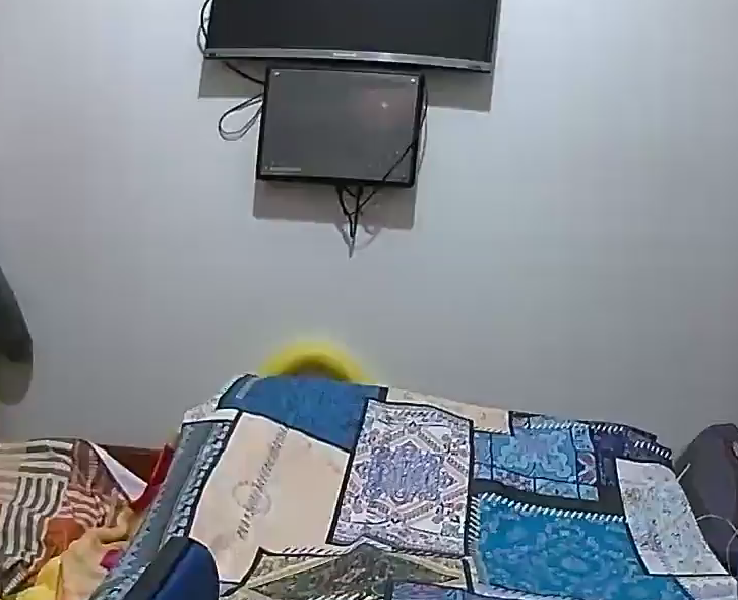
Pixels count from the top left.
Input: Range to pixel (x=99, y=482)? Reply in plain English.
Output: I'd estimate 1.03 metres.
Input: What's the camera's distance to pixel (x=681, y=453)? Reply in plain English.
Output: Roughly 1.69 metres.
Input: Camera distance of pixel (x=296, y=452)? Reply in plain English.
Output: Roughly 0.84 metres from the viewpoint.
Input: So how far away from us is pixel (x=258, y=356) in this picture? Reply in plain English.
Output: 1.67 metres or so.
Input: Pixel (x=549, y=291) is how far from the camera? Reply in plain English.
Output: About 1.63 metres.
